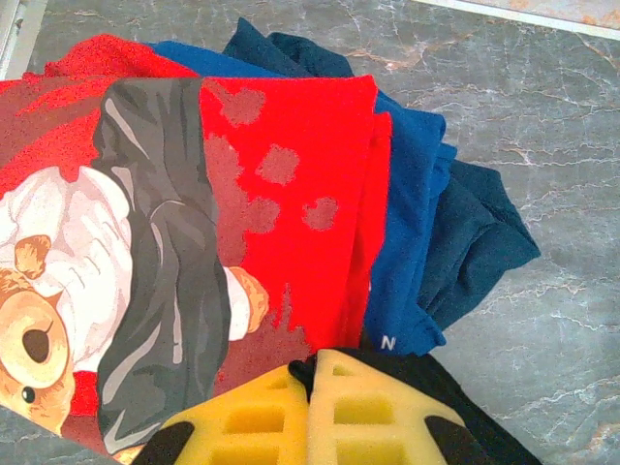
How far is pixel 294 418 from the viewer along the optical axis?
0.213 feet

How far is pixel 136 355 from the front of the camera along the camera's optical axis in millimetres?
175

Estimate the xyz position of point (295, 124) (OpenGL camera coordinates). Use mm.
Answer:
(-4, 48, -167)

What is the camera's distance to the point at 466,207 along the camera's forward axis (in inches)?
9.08

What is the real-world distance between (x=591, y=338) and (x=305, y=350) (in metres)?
0.209

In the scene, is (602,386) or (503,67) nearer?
(602,386)

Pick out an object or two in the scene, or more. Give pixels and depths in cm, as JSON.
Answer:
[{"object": "red t-shirt", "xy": [291, 174], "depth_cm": 16.9}, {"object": "blue t-shirt", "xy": [412, 194], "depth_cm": 19.9}]

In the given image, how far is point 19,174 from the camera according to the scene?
0.208 m

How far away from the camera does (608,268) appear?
0.841ft

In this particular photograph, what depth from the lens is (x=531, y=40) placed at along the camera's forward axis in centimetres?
27.5

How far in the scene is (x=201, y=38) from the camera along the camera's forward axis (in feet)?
0.923

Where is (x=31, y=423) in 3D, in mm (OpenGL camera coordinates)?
(-187, -130, -258)

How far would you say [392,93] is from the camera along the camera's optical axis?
274 millimetres

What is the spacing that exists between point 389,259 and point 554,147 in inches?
6.38

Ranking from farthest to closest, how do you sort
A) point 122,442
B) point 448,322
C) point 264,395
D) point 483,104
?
point 483,104, point 448,322, point 122,442, point 264,395

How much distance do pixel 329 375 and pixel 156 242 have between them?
0.427 feet

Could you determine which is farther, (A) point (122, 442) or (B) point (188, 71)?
(B) point (188, 71)

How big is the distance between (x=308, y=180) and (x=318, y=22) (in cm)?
17.6
